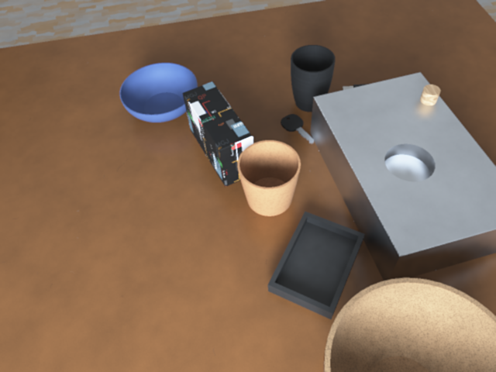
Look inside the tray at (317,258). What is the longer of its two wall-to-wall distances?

Approximately 82 mm.

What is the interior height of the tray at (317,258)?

Approximately 11 mm.

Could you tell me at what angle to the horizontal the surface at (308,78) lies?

Approximately 89°.

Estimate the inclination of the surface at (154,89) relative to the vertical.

Approximately 56°.

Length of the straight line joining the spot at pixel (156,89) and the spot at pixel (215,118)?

Approximately 161 mm.

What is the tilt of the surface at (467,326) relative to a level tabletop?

Approximately 74°.

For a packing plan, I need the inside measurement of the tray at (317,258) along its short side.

Approximately 56 mm.

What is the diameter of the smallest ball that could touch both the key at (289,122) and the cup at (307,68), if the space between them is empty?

Approximately 12 mm.

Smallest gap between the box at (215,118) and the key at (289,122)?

Approximately 66 mm.

